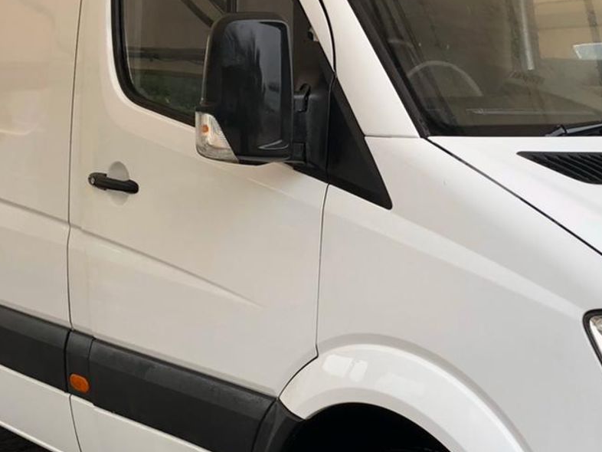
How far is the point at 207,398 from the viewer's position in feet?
9.95

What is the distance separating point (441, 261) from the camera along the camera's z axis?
95.8 inches

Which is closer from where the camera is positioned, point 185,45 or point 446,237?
point 446,237

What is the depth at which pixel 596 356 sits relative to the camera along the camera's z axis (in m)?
2.16

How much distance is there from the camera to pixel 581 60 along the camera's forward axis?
3073 millimetres

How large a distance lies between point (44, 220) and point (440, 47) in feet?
4.71

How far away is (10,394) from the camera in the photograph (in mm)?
3893

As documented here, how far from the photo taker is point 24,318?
3.76 m

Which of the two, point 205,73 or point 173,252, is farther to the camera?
point 173,252

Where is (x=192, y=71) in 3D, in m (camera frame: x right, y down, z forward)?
(-0.28, -0.40, 3.11)

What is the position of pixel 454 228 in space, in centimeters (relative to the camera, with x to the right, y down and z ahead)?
(32, 1, 242)

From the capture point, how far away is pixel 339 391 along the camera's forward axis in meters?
2.64

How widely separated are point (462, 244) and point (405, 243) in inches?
6.0

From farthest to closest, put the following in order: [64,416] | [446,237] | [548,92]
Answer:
[64,416] → [548,92] → [446,237]

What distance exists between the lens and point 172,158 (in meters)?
3.10

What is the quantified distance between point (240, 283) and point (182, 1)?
809 mm

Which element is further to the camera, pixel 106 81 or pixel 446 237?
pixel 106 81

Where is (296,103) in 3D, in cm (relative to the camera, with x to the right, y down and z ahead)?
(-1, -28, 267)

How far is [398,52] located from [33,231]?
147 cm

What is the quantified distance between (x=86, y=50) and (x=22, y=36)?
1.27ft

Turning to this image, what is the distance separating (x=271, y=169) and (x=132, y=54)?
2.34 feet

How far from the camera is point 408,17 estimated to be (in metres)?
2.82

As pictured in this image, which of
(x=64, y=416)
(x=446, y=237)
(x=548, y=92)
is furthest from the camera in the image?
(x=64, y=416)
